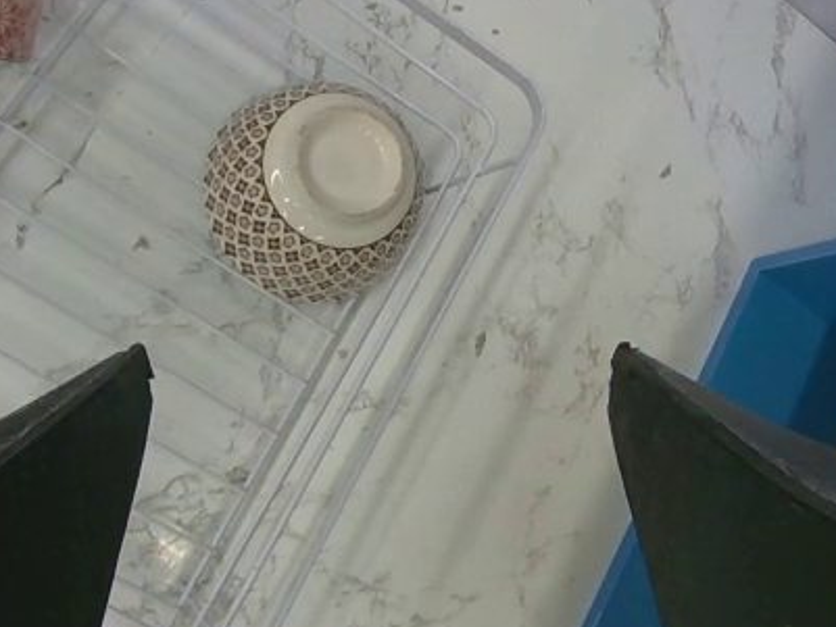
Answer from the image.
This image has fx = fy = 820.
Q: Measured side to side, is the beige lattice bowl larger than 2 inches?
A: yes
